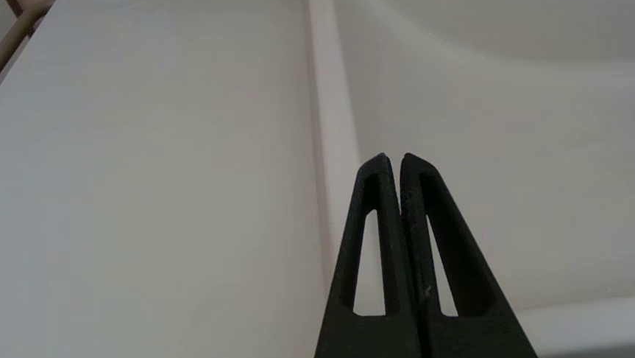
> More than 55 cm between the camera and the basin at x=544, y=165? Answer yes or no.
No
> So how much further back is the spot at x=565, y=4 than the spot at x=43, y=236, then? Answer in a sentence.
Subtracting the depth of the spot at x=43, y=236 from that of the spot at x=565, y=4 gives 11.7 cm.
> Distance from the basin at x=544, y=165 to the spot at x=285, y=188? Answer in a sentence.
From the spot at x=285, y=188 to the basin at x=544, y=165 it is 19.6 cm.
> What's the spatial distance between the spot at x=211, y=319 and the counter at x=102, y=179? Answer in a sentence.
Measured point to point, the spot at x=211, y=319 and the counter at x=102, y=179 are 12.5 cm apart.
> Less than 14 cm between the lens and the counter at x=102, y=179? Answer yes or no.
No
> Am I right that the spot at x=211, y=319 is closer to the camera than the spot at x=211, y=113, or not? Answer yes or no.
Yes
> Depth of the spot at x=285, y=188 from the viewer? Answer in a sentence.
In camera coordinates, the spot at x=285, y=188 has a depth of 28.0 cm.
